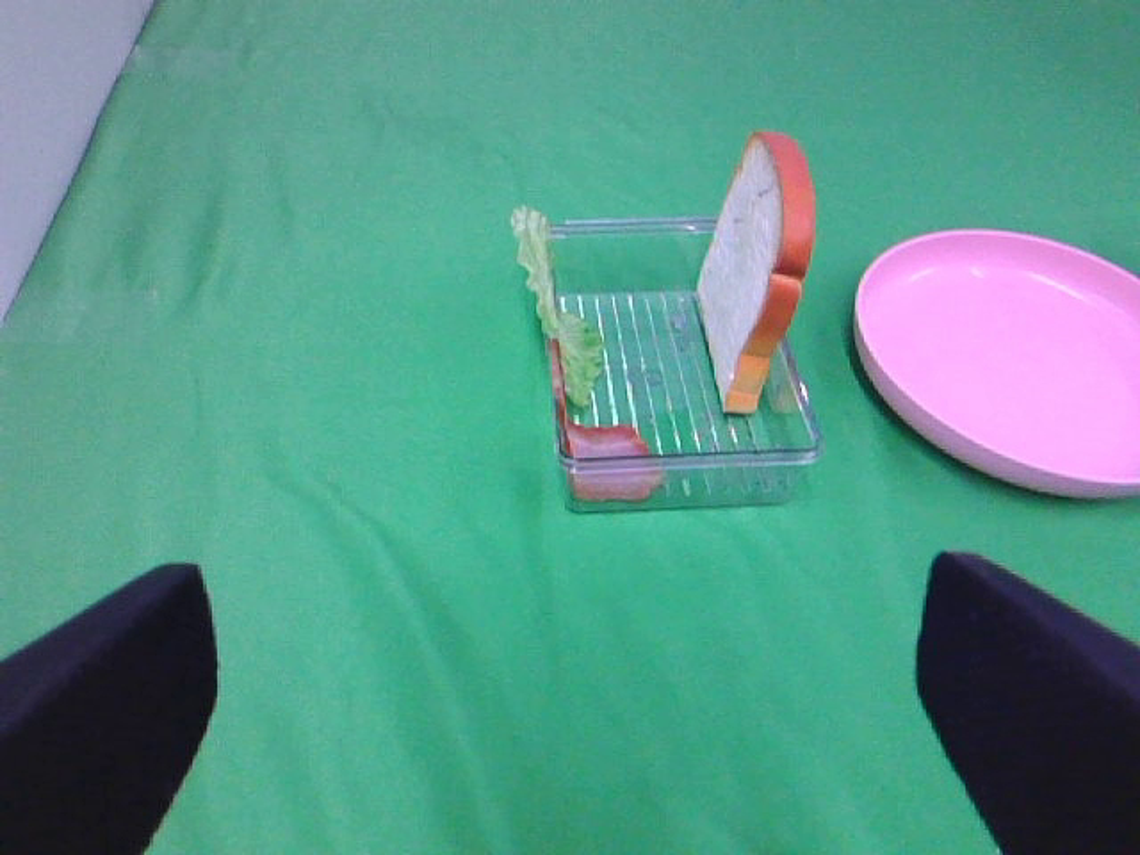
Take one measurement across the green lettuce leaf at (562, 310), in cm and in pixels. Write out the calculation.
Actual size ~ 11.2 cm
Edge pixels: (524, 207), (591, 387)
Size in pixels = sqrt((591 - 524)**2 + (387 - 207)**2) = 192 px
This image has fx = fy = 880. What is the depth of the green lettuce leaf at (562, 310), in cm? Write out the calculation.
Depth = focal length * actual size / size in pixels = 880 * 11.2 / 192 = 51.3 cm
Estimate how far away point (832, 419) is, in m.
0.514
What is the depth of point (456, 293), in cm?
57.6
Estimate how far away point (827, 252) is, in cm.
62.1
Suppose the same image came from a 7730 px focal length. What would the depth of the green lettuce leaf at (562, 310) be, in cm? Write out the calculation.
Depth = focal length * actual size / size in pixels = 7730 * 11.2 / 192 = 450.9 cm
